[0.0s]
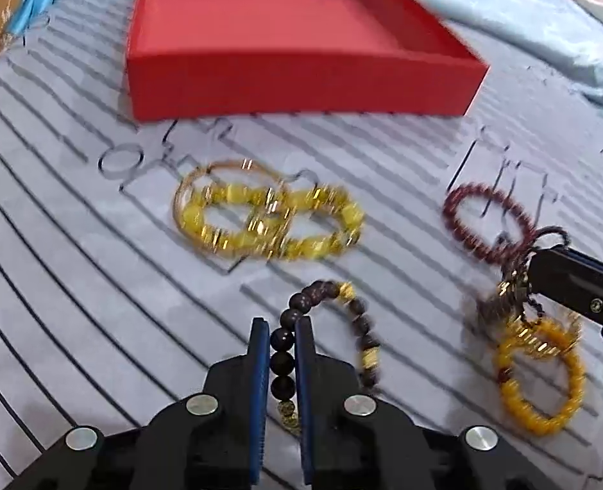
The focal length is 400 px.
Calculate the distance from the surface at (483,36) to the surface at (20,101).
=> 502 mm
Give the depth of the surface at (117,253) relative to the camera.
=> The depth is 168 mm.
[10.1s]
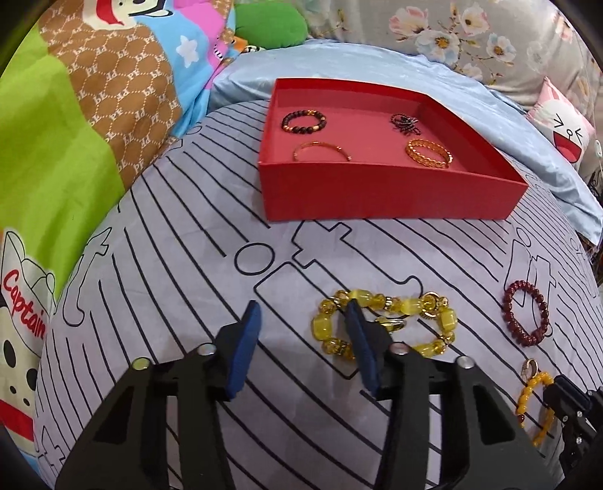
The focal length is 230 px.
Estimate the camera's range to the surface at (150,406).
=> Maybe 47 mm.
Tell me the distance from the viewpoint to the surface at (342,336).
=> Roughly 116 mm from the viewpoint.
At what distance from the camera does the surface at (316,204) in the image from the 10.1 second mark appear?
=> It's roughly 152 mm from the lens.
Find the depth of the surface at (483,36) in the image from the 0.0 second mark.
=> Approximately 412 mm.
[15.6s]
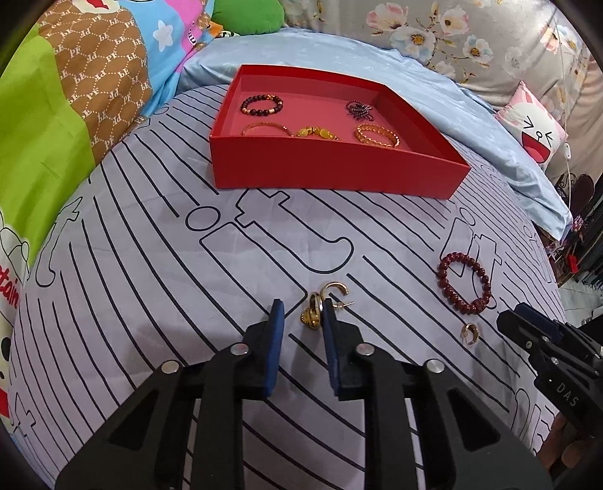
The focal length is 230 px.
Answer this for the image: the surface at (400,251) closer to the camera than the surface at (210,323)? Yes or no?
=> no
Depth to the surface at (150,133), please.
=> Approximately 210 mm.
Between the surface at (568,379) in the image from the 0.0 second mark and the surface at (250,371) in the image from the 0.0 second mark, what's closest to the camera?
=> That's the surface at (250,371) in the image from the 0.0 second mark.
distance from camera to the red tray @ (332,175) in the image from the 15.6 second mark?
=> Roughly 179 mm.
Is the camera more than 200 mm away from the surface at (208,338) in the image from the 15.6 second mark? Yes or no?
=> no
